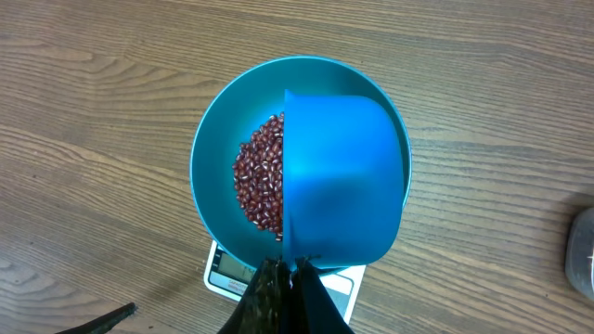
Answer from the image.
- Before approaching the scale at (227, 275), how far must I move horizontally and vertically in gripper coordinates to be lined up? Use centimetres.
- 6.9 centimetres left / 16.0 centimetres down
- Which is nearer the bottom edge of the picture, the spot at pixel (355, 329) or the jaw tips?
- the spot at pixel (355, 329)
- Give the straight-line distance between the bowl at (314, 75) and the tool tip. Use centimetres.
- approx. 19.0 centimetres
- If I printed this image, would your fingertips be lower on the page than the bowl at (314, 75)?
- yes
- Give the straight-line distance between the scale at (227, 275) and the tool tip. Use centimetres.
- approx. 23.7 centimetres
